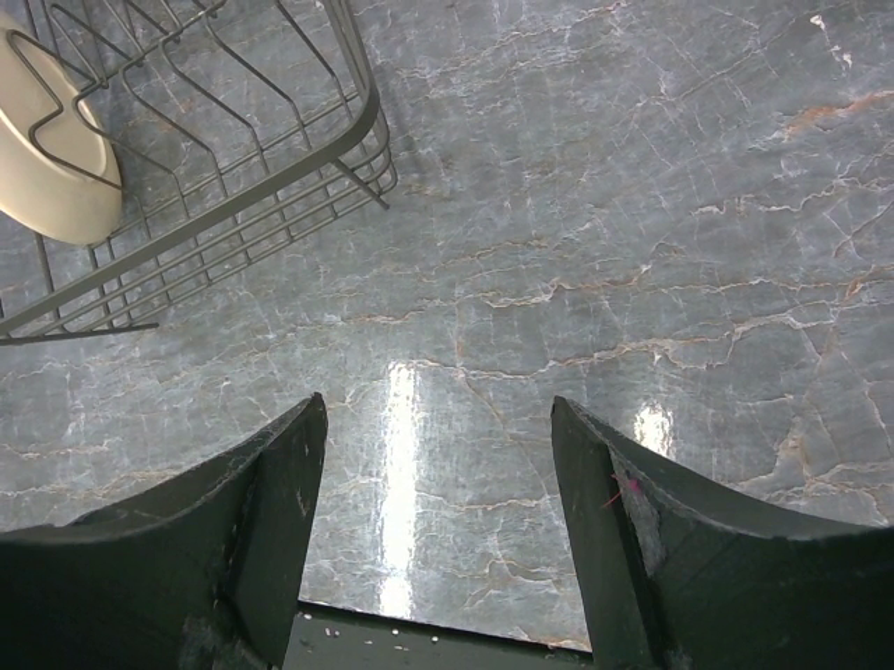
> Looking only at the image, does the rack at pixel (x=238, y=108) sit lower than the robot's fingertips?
no
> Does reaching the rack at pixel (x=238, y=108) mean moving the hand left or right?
left
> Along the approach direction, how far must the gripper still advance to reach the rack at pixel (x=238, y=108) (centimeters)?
26.9
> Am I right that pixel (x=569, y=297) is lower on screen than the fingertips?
no
